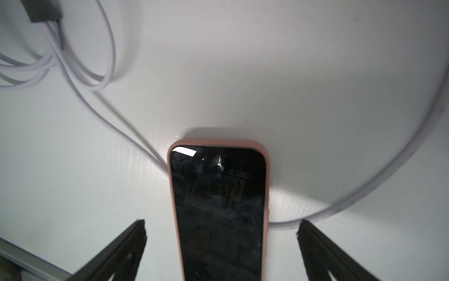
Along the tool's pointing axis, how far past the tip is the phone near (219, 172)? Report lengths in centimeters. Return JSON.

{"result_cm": 2.8}

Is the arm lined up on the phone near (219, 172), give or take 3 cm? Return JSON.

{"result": true}

